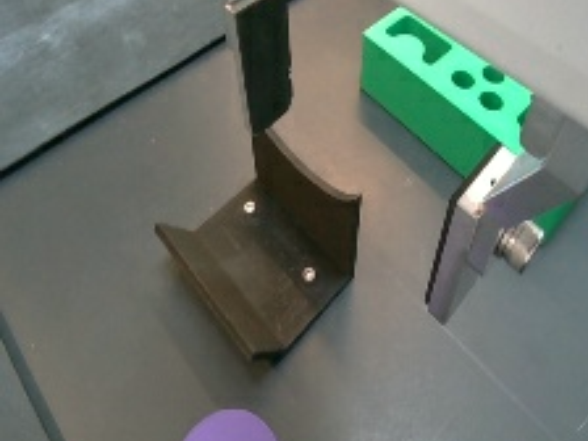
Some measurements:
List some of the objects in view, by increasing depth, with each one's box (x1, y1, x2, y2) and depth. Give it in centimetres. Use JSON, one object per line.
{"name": "black plastic bracket", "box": [155, 131, 362, 360], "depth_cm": 34.5}
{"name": "green block with holes", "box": [362, 8, 572, 239], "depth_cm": 37.2}

